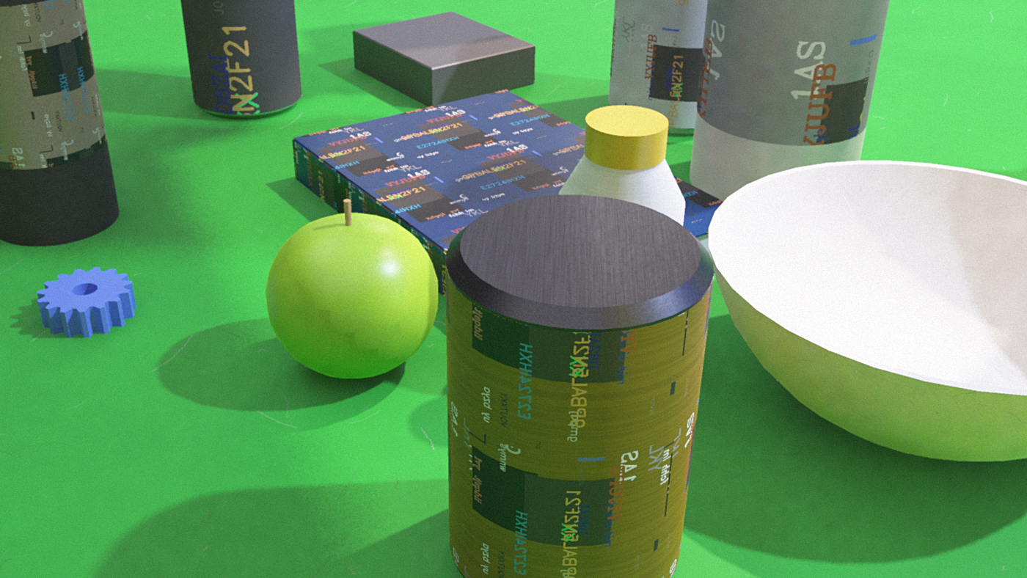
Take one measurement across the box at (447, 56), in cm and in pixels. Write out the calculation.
True size ≈ 10.9 cm
Endpoints: (364, 74), (525, 41)
Size in pixels = √((525 - 364)² + (74 - 41)²) = 164 px
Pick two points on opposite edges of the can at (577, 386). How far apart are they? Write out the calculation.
True size ≈ 7.1 cm
Endpoints: (447, 386), (700, 386)
Size in pixels = 700 - 447 = 253 px
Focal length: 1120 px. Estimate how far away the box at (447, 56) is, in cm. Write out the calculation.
Depth = focal length · true size / size in pixels = 1120 · 10.9 / 164 = 74.4 cm
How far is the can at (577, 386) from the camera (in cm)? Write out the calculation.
Depth = focal length · true size / size in pixels = 1120 · 7.1 / 253 = 31.4 cm
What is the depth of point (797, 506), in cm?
38.3
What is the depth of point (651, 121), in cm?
40.8
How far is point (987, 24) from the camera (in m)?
0.879
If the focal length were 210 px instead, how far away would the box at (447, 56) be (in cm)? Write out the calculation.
Depth = focal length · true size / size in pixels = 210 · 10.9 / 164 = 14.0 cm
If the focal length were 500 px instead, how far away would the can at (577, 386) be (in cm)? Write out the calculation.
Depth = focal length · true size / size in pixels = 500 · 7.1 / 253 = 14.0 cm
